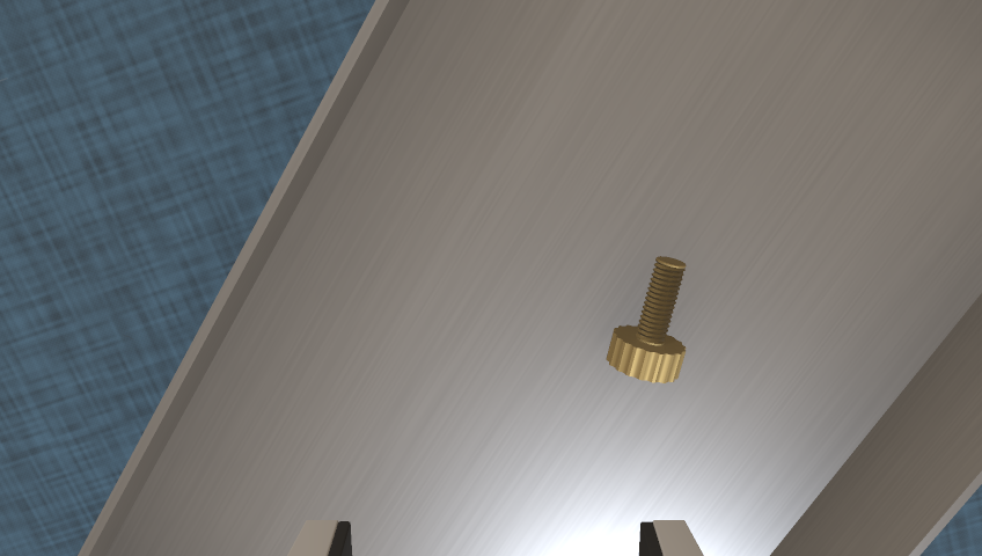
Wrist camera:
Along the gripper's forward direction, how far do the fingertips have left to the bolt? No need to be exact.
about 0.08 metres
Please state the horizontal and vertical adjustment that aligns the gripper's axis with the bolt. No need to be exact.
right by 0.04 metres, up by 0.01 metres
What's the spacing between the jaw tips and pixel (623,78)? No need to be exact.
about 0.12 metres
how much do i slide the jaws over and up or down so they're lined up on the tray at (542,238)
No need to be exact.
right by 0.01 metres, up by 0.03 metres
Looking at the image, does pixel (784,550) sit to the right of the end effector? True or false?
true
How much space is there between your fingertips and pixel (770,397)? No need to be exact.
about 0.12 metres
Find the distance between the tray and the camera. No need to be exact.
about 0.22 metres
